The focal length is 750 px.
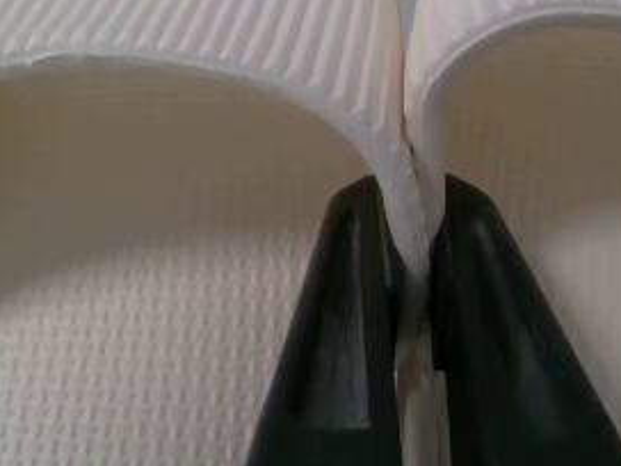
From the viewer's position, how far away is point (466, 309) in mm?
90

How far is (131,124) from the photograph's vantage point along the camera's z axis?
14.0cm

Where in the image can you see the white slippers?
(87, 288)

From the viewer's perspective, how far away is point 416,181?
0.106m

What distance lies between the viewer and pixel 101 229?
13.4 centimetres

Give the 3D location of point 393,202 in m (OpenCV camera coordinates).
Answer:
(0.012, -0.004, 0.105)

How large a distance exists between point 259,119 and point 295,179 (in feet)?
0.043

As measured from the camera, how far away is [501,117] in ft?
0.429

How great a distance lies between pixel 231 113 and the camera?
13.9cm

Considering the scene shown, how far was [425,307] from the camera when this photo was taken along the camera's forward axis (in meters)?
0.106

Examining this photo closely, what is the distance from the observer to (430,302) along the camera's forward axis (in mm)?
106

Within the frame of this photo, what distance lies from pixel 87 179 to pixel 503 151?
75 millimetres

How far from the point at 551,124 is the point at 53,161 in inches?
3.54

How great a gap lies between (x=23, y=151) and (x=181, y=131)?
0.029 meters

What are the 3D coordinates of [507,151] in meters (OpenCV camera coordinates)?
(0.035, -0.014, 0.129)
